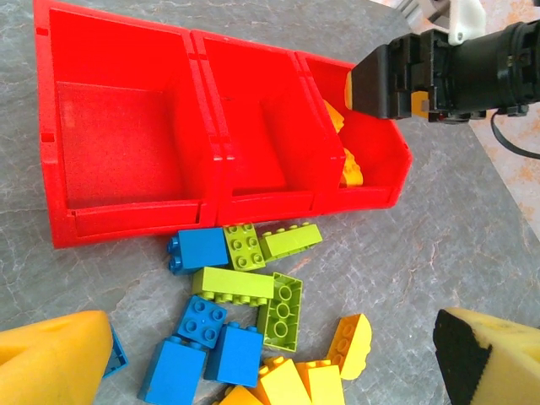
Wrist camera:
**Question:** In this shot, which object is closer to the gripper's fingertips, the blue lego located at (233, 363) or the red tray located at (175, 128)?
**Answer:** blue lego

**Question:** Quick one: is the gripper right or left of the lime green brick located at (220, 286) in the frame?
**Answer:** right

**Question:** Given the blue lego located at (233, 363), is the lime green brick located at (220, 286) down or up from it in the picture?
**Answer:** up

